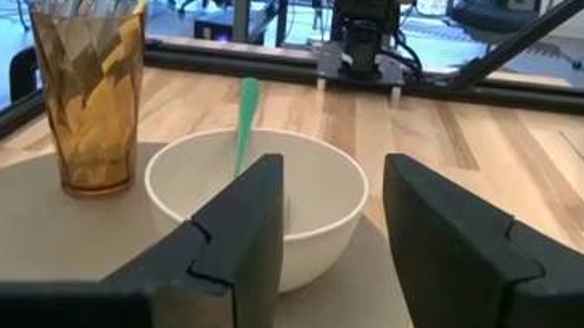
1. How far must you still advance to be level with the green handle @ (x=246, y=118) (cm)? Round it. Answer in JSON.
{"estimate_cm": 30}
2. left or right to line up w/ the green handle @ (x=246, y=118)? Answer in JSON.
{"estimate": "left"}
